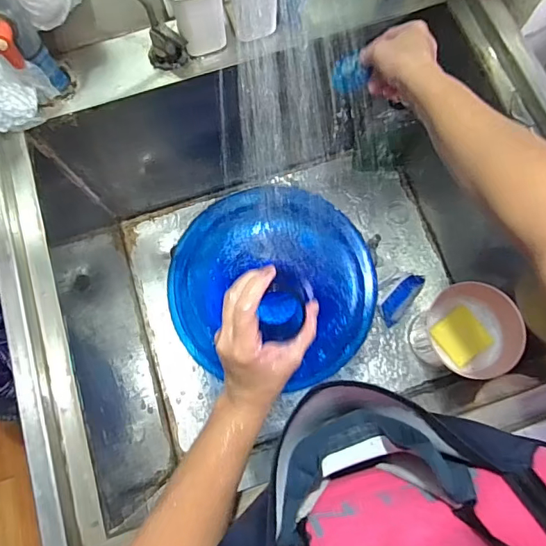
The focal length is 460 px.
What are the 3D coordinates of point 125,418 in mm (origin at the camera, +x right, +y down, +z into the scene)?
(-289, 283, 917)

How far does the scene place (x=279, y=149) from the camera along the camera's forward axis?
1.003 m

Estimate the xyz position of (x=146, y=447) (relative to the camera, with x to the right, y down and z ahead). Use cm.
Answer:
(-24.0, 32.8, 89.0)

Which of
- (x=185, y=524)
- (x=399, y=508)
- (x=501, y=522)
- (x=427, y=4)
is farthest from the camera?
(x=427, y=4)

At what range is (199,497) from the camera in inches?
15.94

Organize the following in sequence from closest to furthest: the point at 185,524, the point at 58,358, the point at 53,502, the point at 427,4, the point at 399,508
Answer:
1. the point at 399,508
2. the point at 185,524
3. the point at 53,502
4. the point at 58,358
5. the point at 427,4

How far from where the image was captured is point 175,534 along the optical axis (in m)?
0.385

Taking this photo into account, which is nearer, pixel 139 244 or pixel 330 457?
pixel 330 457

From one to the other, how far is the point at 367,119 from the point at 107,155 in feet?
1.859

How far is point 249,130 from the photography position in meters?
0.980

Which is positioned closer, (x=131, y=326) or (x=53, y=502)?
(x=53, y=502)

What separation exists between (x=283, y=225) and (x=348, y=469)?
0.903 ft

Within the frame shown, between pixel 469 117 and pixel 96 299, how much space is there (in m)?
0.798

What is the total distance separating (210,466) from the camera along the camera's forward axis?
42.1cm

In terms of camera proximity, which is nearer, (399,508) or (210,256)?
(399,508)

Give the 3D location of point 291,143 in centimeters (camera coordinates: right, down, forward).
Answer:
(4.0, -28.3, 99.6)

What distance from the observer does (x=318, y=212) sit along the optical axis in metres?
0.542

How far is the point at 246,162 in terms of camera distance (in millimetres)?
1013

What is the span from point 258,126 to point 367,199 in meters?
0.286

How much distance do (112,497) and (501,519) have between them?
778 mm

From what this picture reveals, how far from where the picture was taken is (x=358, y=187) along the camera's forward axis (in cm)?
102.1

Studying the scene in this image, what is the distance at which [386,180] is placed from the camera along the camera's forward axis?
1016 mm

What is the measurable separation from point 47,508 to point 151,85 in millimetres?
524
